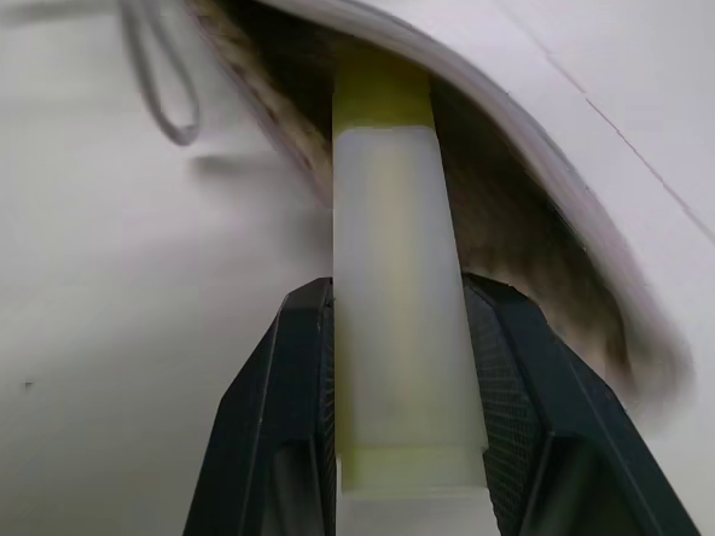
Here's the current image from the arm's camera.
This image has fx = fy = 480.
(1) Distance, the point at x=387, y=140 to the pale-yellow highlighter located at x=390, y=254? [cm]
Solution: 2.8 centimeters
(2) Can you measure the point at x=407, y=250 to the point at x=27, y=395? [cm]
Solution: 12.1 centimeters
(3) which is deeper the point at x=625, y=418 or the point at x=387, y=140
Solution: The point at x=387, y=140
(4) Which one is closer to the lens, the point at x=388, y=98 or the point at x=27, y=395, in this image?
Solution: The point at x=388, y=98
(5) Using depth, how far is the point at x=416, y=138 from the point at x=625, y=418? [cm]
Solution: 6.7 centimeters
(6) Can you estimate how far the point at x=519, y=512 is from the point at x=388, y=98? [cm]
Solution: 8.4 centimeters
